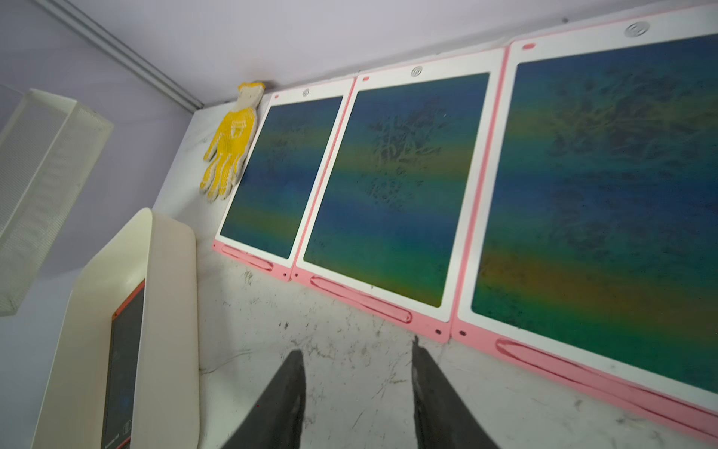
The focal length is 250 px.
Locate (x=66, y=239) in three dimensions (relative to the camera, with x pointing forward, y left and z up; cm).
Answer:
(51.6, 59.1, -3.8)

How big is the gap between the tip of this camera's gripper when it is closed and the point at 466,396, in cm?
15.4

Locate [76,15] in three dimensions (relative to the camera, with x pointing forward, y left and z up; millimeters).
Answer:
(490, 544, 371)

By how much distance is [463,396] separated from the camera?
0.197 metres

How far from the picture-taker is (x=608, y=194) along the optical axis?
0.191 m

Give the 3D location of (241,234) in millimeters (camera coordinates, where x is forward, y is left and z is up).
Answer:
(392, 176, -22)

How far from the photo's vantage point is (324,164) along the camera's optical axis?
352mm

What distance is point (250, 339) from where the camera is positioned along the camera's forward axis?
0.318m

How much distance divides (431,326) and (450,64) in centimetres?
27.8

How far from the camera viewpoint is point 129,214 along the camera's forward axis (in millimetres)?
593

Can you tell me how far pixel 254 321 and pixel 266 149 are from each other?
0.259 m

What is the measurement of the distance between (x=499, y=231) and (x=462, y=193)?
4.8 centimetres

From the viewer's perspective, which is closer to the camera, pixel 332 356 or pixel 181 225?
pixel 332 356

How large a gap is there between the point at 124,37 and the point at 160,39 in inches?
4.10

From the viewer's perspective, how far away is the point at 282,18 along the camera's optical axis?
1.231 feet

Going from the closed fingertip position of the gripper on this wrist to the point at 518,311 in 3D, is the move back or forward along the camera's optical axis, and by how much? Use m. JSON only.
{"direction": "forward", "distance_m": 0.099}

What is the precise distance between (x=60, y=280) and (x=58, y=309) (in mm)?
58

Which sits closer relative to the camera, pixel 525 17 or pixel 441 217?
pixel 441 217

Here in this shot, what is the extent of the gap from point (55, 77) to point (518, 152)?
0.807m

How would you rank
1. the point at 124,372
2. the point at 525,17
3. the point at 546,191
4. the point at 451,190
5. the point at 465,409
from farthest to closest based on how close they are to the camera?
the point at 124,372 > the point at 525,17 > the point at 451,190 > the point at 546,191 > the point at 465,409

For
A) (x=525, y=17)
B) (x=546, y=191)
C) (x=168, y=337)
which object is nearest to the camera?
(x=546, y=191)

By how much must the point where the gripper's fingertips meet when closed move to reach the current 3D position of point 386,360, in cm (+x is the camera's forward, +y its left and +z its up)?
(13.8, -2.9, -7.1)

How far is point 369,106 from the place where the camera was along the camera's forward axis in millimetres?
345

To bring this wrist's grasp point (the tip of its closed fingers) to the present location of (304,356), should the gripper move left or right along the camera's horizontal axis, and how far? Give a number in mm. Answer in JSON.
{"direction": "left", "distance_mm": 54}

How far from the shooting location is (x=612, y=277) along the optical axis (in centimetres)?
17.5

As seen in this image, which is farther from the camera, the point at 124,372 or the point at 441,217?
the point at 124,372

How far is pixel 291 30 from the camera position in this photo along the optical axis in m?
0.390
